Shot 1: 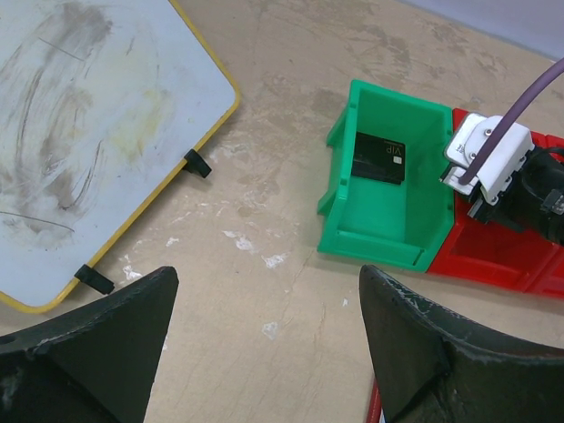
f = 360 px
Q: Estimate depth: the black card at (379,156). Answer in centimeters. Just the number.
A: 43.6
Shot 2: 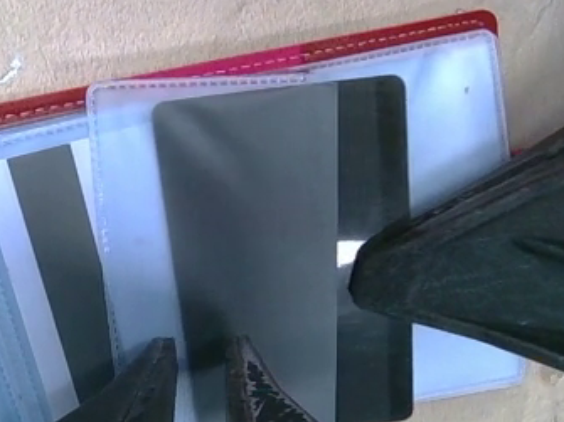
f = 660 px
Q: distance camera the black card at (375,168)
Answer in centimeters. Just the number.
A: 16.3
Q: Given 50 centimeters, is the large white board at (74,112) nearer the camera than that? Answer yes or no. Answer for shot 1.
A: Yes.
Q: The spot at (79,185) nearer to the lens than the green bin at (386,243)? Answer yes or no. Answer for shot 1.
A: Yes.
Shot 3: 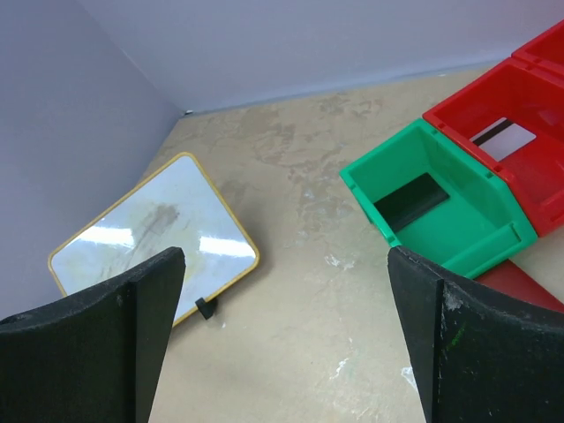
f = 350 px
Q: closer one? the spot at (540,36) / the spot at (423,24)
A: spot at (540,36)
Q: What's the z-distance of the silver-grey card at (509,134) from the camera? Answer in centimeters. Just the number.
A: 42.9
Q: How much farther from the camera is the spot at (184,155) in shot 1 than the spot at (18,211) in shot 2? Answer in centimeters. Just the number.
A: 23.7
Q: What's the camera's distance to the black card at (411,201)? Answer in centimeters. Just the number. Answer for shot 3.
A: 44.6
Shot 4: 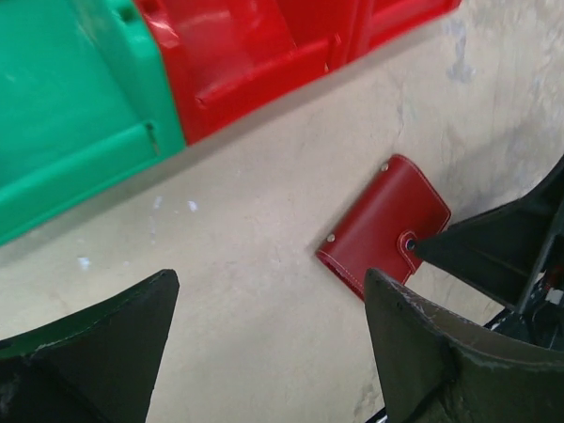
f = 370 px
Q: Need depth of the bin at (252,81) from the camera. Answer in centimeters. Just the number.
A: 20.1
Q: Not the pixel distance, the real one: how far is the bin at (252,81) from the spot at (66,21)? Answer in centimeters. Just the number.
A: 10.8
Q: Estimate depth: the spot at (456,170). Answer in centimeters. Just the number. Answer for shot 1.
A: 28.3
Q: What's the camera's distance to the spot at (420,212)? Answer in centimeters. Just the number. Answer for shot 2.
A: 16.8
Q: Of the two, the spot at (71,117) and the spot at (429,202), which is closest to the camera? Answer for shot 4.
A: spot at (71,117)
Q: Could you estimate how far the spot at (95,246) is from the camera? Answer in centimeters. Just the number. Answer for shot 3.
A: 54.5
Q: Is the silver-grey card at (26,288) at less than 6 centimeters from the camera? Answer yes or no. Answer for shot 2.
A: No.
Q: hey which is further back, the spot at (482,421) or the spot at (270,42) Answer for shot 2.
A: spot at (482,421)
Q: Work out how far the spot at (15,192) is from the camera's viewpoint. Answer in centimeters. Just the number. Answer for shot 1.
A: 27.8
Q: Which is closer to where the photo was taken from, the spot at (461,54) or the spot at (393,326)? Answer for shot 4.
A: spot at (393,326)
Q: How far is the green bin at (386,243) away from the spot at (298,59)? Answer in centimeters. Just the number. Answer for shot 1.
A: 27.5
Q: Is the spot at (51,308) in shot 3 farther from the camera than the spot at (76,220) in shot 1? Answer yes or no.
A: No.
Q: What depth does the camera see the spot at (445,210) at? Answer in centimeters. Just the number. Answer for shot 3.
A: 41.6
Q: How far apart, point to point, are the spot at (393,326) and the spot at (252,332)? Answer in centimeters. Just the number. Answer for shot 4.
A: 17.1
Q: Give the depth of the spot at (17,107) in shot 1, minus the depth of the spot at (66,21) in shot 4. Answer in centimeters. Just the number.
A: 7.4
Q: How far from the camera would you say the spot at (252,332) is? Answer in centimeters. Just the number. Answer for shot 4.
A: 26.1
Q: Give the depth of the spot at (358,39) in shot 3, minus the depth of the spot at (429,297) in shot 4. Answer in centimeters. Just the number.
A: 25.9
